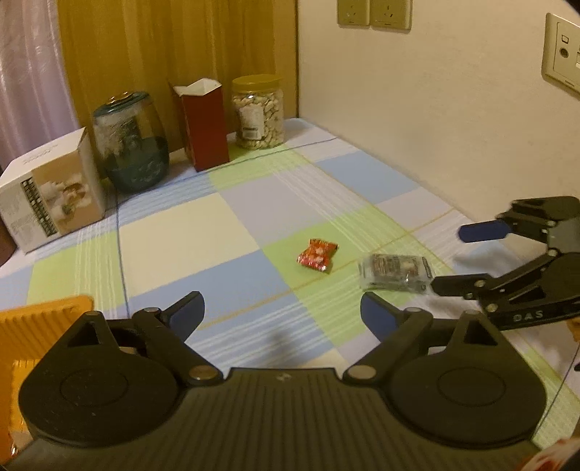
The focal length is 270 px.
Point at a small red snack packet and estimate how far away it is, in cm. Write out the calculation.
Pixel: (318, 254)
Endpoints: (312, 269), (322, 240)
Apparent size = sqrt((322 - 312)**2 + (269 - 240)**2) = 31 px
True size ~ 3.5 cm
Distance from the camera = focal length * true size / apparent size = 270 * 3.5 / 31 = 30.5 cm
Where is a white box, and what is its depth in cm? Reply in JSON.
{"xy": [51, 196], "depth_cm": 30.3}
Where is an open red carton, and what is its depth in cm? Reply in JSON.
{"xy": [203, 123], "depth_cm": 41.5}
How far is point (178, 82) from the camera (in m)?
0.46
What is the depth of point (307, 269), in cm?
29.6
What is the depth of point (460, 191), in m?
0.35
